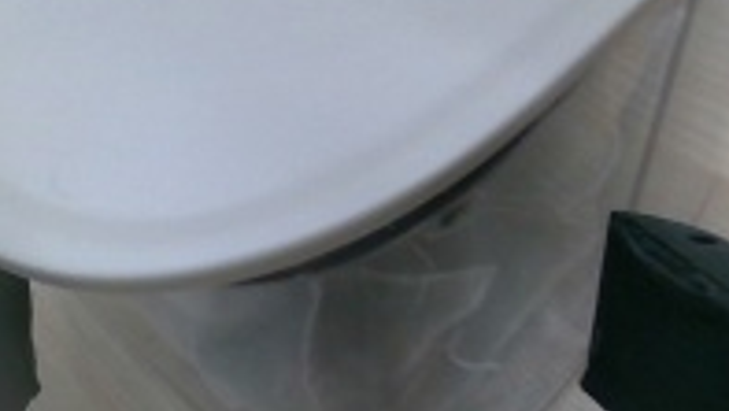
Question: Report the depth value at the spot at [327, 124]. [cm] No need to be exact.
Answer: roughly 9cm

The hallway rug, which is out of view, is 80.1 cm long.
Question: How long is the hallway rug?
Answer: The hallway rug is 80.1 cm long.

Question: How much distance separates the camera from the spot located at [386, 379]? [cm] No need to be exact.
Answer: roughly 12cm

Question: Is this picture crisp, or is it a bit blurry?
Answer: It is rather blurry, with soft edges and little fine detail.

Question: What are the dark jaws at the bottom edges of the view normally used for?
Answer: They are normally used for gripping and picking things up.

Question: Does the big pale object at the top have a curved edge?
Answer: Yes, it's curved.

